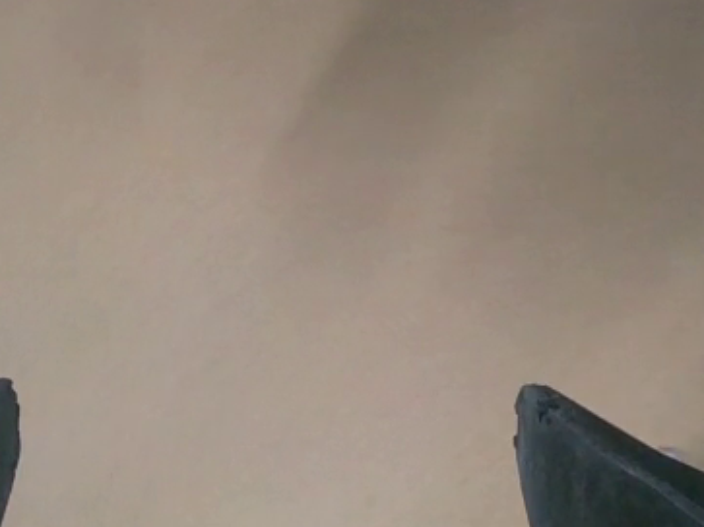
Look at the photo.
Q: Is the gap between the camera and pixel <687, 161> smaller than 40 centimetres? (Y/N)
A: Y.
Q: What's the 3D distance pixel <534, 183> to pixel <218, 524>? A rough figure will do. Write numbers in words.
A: Fourteen centimetres.
Q: Pixel <218, 524> — depth? A rough figure will do. Write numbers in words.
A: Twenty-six centimetres.
